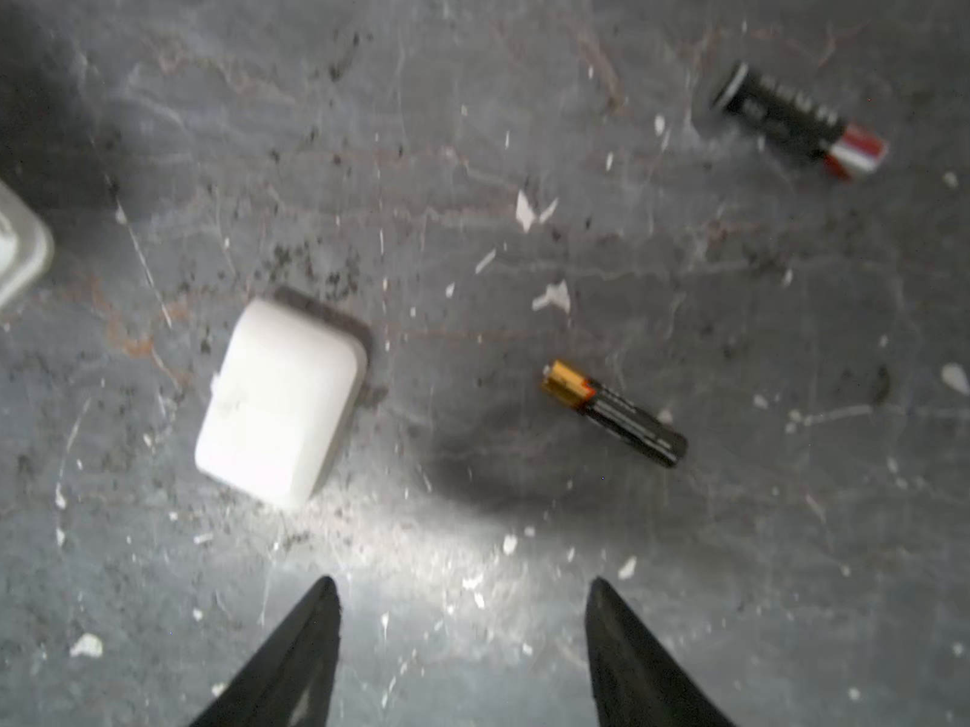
- To avoid crossing, the arm entering from the image's left edge should take which object, the red-tipped battery at [801, 120] or the gold-tipped battery at [615, 412]?
Options: the gold-tipped battery | the red-tipped battery
- the gold-tipped battery
- Suppose a camera move to centre the red-tipped battery at [801, 120] is too small. Which side of centre will the red-tipped battery at [801, 120] still be on, right or left?
Options: left | right
- right
